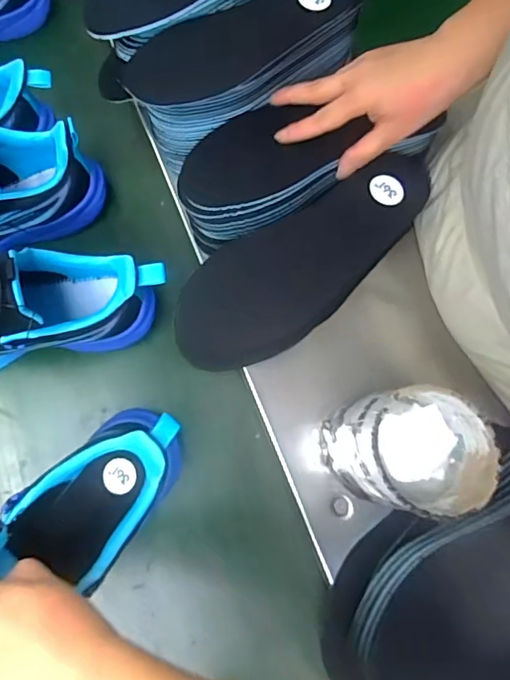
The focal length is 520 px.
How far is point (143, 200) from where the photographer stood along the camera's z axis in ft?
1.721

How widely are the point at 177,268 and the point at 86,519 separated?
0.240 metres

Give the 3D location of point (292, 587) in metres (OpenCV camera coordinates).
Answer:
(0.024, 0.201, 0.499)

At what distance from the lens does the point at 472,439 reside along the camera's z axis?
0.413 meters

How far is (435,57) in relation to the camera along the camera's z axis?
358 mm

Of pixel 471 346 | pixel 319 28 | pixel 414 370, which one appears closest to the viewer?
pixel 319 28

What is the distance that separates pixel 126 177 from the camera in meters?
0.526

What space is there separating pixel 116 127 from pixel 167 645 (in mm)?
498

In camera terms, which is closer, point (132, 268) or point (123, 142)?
point (132, 268)

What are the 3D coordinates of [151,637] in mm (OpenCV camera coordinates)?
(-91, 235, 470)

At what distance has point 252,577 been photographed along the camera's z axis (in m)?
0.501

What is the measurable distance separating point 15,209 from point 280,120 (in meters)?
0.245

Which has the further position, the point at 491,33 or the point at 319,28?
the point at 319,28

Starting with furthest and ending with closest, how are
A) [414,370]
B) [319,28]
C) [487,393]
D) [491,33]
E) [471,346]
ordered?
[414,370] → [487,393] → [471,346] → [319,28] → [491,33]

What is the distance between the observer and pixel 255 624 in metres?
0.489

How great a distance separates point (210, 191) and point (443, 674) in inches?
14.83

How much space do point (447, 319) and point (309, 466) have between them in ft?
0.733

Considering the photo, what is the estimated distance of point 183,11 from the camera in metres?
0.368

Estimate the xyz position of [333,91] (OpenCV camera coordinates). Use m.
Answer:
(0.059, -0.196, 0.387)

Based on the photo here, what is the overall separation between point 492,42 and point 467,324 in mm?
216

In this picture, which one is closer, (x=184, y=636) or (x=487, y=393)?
(x=184, y=636)

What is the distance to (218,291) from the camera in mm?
417

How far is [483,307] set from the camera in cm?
43.4
